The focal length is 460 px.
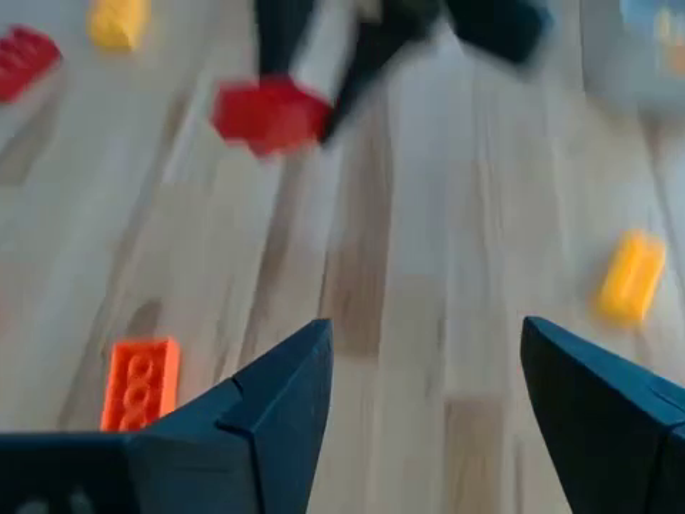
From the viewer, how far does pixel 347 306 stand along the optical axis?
0.315 m

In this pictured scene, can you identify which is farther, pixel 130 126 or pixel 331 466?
pixel 130 126

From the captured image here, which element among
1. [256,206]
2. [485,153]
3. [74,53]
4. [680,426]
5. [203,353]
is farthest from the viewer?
[74,53]

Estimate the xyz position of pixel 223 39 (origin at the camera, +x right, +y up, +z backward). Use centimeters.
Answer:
(-10.8, 19.9, -43.4)

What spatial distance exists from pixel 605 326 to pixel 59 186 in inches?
16.05

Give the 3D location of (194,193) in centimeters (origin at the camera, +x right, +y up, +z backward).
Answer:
(-10.8, 4.7, -35.5)

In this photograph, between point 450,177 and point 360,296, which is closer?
point 360,296

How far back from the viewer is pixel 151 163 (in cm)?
36.8

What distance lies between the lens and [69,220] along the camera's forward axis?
0.344 m

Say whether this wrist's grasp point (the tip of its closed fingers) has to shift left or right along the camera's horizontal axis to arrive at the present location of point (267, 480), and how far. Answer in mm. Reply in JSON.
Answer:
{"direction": "left", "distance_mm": 32}

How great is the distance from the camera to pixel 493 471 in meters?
0.267

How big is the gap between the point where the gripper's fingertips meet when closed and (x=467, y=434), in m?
0.200

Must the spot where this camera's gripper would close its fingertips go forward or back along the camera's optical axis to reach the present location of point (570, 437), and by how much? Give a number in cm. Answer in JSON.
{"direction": "back", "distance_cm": 2.9}

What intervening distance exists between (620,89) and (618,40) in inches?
1.82

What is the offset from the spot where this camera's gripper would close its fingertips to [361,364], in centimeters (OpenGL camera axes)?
(-0.8, -5.0, -18.9)

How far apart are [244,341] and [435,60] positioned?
31.0 cm

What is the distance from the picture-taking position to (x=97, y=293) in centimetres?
31.7

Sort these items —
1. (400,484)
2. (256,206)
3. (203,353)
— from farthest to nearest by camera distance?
(256,206) → (203,353) → (400,484)

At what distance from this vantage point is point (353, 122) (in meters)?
0.391

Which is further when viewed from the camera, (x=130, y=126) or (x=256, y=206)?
(x=130, y=126)

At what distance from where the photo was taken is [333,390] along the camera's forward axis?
28.9 cm

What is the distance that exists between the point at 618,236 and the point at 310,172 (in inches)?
9.74

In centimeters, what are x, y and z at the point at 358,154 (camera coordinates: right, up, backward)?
(1.4, 8.2, -37.5)

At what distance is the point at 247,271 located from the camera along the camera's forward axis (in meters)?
0.325

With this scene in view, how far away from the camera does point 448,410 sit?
28.3cm

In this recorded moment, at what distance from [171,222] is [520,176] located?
271 millimetres

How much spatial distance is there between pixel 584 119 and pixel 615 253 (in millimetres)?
138
